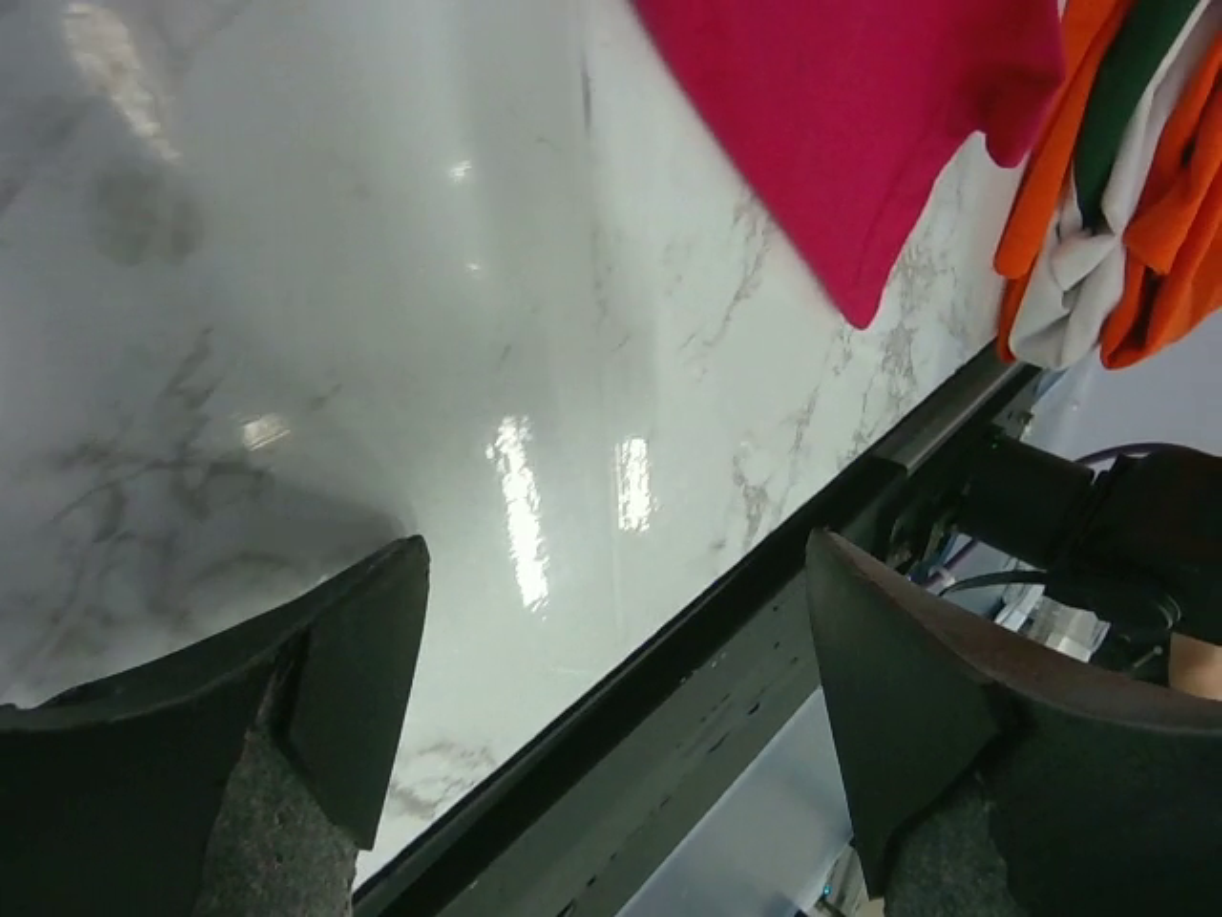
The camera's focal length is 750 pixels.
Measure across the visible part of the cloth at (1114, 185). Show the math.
True size ≈ 14.2 cm
Edge pixels: (1044, 366), (1167, 49)
Size in the image = √((1167 - 1044)² + (366 - 49)²) = 340 px
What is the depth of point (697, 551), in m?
0.25
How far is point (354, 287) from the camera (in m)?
0.12
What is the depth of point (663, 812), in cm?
31.7
